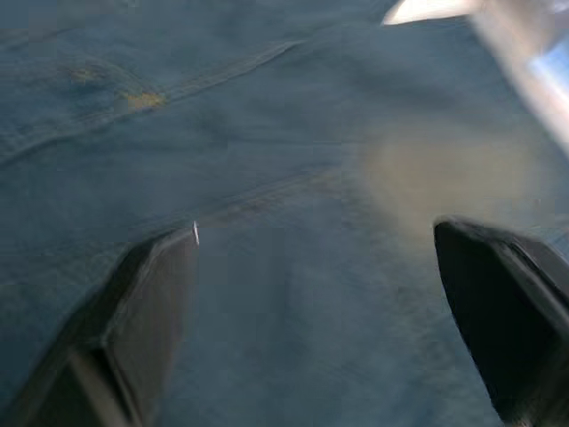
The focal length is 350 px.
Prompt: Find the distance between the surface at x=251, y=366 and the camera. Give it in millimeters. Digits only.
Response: 168

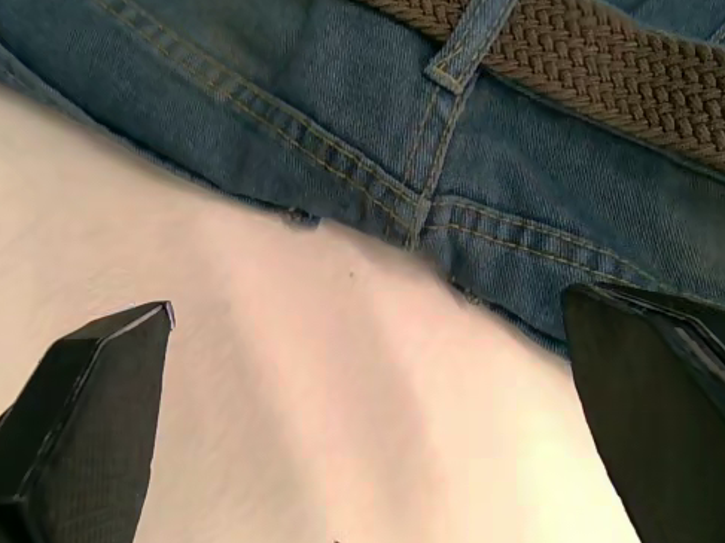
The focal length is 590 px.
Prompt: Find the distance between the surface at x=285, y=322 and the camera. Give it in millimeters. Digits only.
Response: 218

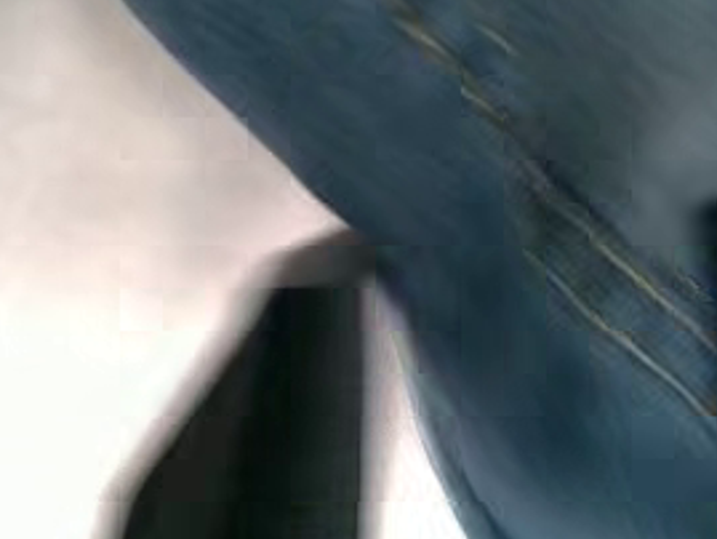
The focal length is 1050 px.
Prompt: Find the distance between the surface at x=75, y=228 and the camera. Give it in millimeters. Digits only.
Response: 127

